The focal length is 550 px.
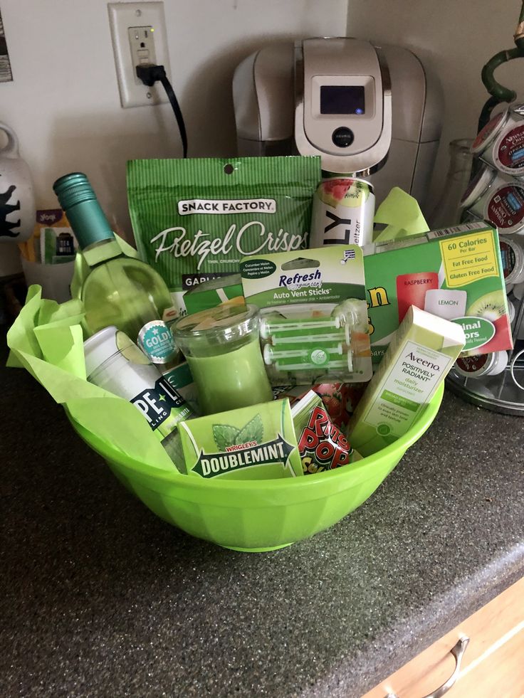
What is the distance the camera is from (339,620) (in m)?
0.47

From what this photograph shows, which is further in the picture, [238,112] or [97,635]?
[238,112]

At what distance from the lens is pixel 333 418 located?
0.56 metres

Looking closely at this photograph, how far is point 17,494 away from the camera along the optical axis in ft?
1.97

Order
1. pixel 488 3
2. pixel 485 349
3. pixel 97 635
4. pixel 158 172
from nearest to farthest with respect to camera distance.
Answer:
pixel 97 635
pixel 485 349
pixel 158 172
pixel 488 3

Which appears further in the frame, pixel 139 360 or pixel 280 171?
pixel 280 171

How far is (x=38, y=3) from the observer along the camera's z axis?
769 mm

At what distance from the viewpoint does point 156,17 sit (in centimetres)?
86

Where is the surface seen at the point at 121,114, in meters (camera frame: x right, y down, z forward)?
(-0.23, -0.38, 0.90)

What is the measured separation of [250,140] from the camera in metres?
0.82

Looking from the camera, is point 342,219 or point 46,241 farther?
point 46,241

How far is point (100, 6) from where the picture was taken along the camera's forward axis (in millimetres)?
815

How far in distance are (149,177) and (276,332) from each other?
0.94 ft

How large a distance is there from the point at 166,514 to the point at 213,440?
0.08 metres

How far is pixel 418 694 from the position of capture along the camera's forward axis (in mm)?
577

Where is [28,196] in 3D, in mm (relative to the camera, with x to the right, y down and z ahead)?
(-318, -207, 748)

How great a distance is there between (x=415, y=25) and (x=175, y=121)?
0.43 metres

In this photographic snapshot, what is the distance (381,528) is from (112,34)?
0.80m

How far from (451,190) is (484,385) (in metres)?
0.32

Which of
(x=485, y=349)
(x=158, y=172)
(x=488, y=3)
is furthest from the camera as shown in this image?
(x=488, y=3)

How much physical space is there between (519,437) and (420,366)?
261 mm

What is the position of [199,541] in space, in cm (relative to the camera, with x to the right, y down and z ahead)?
(-6, 19, 54)

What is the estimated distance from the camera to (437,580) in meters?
0.50
